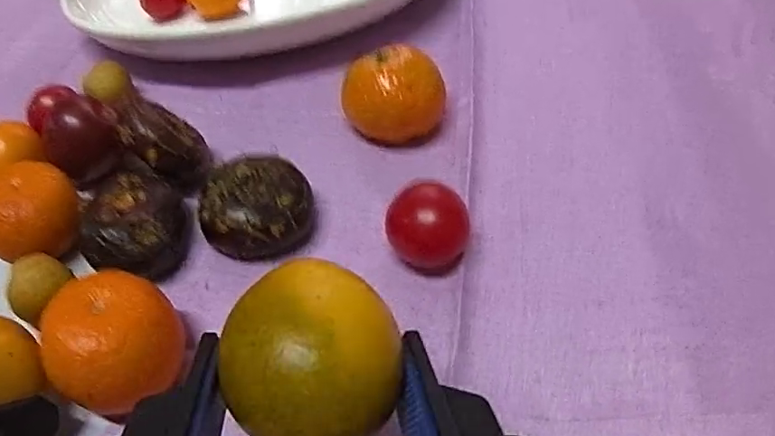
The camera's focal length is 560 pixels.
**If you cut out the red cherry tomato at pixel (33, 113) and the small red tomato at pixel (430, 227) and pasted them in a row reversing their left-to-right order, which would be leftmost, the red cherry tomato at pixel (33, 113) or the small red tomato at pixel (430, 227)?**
the small red tomato

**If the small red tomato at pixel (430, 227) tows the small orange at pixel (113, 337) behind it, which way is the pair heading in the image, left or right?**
right

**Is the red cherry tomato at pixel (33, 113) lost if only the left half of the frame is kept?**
no

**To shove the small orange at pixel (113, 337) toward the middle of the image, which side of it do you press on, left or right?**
left

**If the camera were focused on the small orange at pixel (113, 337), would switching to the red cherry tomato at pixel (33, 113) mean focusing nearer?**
no

